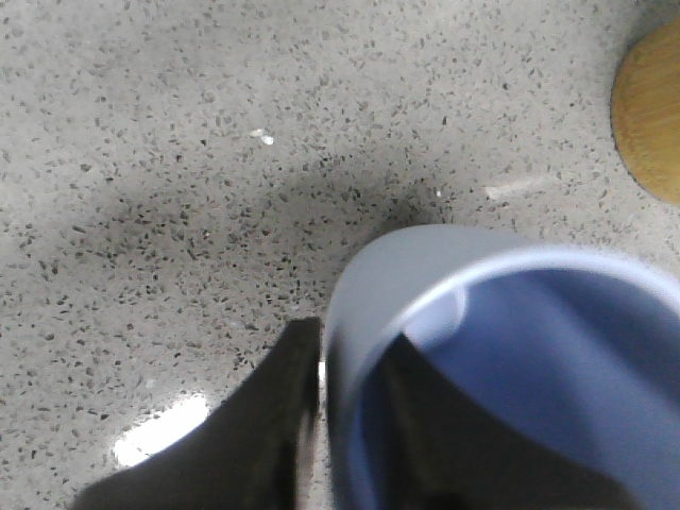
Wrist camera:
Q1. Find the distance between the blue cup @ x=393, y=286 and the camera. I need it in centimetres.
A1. Roughly 12.2 centimetres from the viewpoint.

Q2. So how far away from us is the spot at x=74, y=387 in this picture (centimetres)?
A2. I'd say 18.2 centimetres.

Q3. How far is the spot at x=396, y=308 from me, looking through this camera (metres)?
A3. Roughly 0.105 metres.

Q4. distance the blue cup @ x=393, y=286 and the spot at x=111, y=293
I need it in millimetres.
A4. approx 112 millimetres

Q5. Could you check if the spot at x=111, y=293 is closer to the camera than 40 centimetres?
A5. Yes

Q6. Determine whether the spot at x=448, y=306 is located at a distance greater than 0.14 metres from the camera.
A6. Yes

